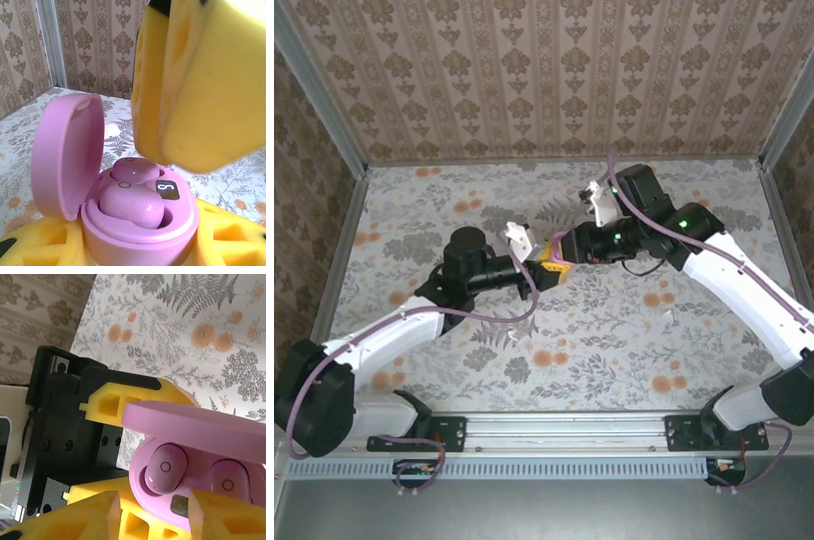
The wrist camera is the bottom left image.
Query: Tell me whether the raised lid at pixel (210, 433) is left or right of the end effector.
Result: Right
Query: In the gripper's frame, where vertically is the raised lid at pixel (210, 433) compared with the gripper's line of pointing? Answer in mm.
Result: 36 millimetres up
